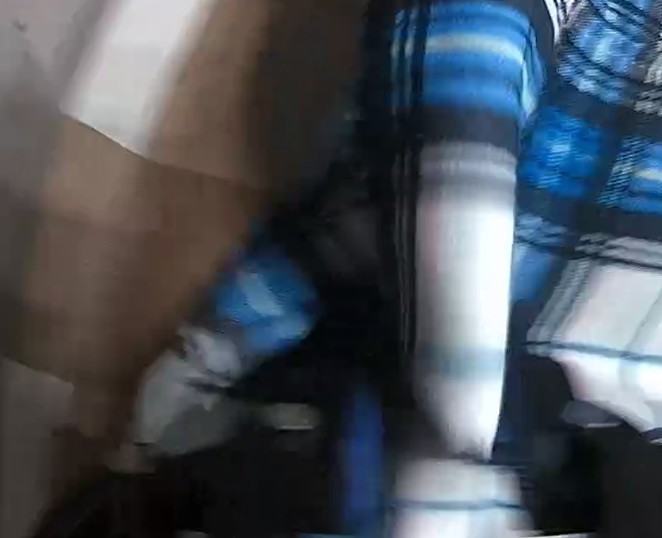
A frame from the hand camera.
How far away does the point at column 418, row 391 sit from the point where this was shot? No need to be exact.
Close to 8 cm.
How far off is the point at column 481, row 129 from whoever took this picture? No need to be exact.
About 8 cm.
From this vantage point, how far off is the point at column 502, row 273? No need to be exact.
It's roughly 8 cm from the lens.
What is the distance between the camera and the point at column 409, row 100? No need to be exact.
Maybe 8 cm.
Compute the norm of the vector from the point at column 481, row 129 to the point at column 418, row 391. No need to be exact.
They're about 4 cm apart.
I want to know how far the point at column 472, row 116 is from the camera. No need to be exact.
8 cm.
